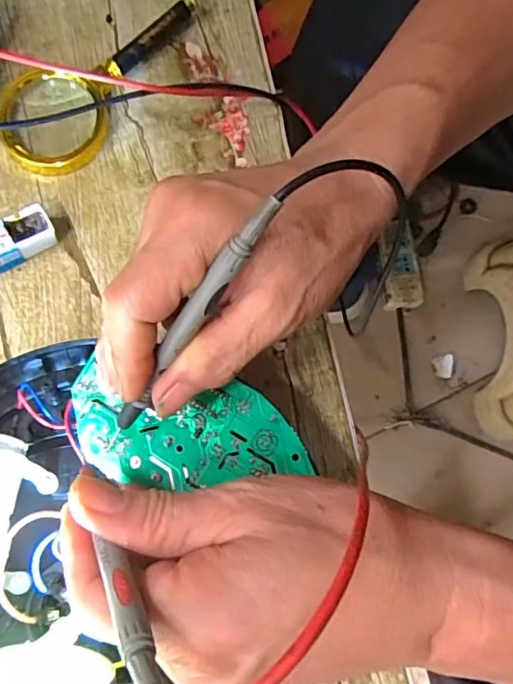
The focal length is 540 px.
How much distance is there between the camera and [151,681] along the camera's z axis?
13.1cm

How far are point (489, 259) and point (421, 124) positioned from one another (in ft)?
2.169

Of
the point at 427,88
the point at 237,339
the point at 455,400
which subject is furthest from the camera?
the point at 455,400

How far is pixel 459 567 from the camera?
17.9 centimetres

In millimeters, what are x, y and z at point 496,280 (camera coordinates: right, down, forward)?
(321, -80, 818)

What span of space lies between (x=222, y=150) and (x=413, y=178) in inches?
5.59

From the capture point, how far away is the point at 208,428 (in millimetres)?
267

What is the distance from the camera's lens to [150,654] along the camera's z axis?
0.140 metres

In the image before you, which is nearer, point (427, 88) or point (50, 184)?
point (427, 88)

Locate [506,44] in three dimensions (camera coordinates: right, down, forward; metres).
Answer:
(0.109, -0.132, 0.275)

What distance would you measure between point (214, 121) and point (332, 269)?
0.177m

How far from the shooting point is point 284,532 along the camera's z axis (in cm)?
17.3

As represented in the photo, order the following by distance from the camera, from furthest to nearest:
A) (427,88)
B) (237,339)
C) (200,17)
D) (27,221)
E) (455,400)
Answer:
(455,400) → (200,17) → (27,221) → (427,88) → (237,339)

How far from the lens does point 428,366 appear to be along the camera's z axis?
85.3 centimetres

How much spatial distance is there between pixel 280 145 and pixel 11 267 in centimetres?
18.5

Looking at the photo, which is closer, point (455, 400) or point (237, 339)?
point (237, 339)

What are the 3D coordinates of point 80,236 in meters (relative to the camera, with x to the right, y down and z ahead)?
(-0.110, -0.064, 0.326)

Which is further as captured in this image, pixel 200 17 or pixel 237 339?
pixel 200 17

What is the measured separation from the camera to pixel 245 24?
381 millimetres

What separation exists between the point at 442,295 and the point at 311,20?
1.387ft

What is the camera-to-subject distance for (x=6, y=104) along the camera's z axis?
340 mm

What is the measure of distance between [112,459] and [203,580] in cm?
11.9

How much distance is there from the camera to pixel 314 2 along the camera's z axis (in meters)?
0.684
